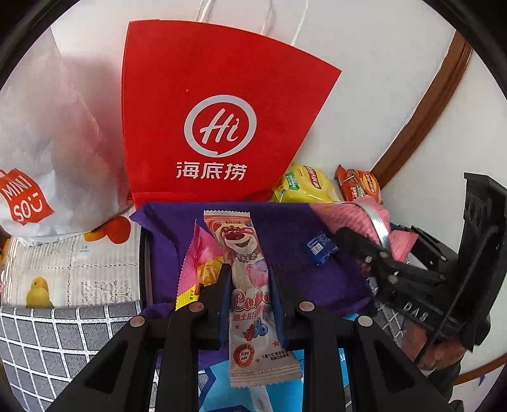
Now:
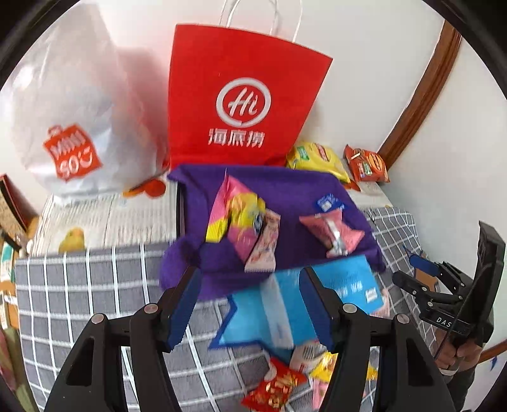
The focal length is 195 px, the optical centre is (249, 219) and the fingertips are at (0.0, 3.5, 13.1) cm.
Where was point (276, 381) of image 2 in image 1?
out of view
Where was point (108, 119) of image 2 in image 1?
[49, 161]
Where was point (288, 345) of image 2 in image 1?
out of view
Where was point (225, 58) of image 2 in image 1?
[196, 68]
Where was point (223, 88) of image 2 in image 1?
[194, 110]
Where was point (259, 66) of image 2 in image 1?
[242, 78]
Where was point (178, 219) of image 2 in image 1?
[143, 277]
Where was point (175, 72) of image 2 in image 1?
[128, 90]
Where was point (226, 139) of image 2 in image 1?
[198, 174]
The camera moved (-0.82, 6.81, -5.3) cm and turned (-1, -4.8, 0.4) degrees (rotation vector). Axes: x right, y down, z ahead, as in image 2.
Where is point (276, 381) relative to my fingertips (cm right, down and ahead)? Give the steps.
In image 1: out of view, so can't triangulate
Depth ≈ 15.6 cm
Right of the camera ≈ 2.9 cm
Down from the camera ≈ 17.6 cm
Offset = (right, down, depth) − fingertips = (2.9, 17.6, 15.6) − (0.0, 3.5, 13.1) = (2.9, 14.1, 2.5) cm
Between the fingers? no
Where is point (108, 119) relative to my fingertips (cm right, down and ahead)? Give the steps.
In image 1: (49, 161)
Lens distortion: too large to triangulate
Depth ≈ 17.4 cm
Right of the camera ≈ -17.9 cm
Down from the camera ≈ -12.8 cm
Offset = (right, down, depth) − fingertips = (-17.9, -12.8, 17.4) − (0.0, 3.5, 13.1) = (-17.9, -16.3, 4.3) cm
Between the fingers? no
